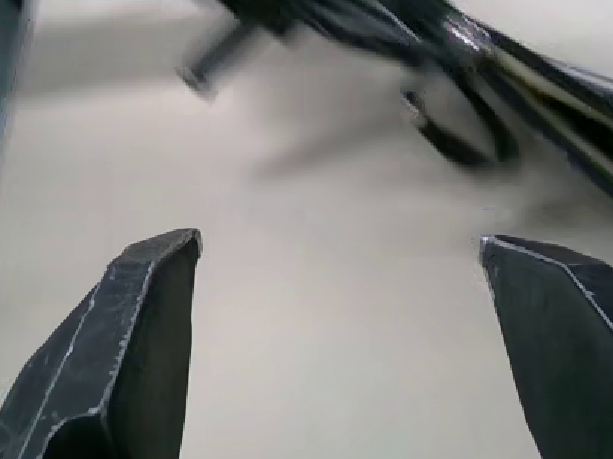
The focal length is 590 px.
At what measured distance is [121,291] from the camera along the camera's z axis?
73mm

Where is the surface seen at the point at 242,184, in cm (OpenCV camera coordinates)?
(-2.9, -2.0, 26.1)

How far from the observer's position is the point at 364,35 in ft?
0.686

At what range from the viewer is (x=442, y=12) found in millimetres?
197

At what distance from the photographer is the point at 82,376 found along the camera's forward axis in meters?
0.063

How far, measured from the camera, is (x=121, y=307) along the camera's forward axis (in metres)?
0.071

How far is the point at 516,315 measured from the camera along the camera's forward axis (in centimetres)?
9.5

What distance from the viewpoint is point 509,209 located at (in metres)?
0.236

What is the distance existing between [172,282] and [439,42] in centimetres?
14.6

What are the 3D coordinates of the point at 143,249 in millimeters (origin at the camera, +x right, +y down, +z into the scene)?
(-24, 3, 86)

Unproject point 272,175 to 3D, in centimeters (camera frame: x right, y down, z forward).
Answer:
(-1.5, -2.4, 26.2)

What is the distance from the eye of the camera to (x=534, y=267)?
0.088m

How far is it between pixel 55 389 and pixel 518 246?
0.229 feet

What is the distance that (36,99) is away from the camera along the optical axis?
0.315 m

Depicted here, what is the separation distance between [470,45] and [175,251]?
142 millimetres

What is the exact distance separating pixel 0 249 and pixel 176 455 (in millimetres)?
217

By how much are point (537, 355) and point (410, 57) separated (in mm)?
141

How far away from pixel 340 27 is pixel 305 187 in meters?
0.072
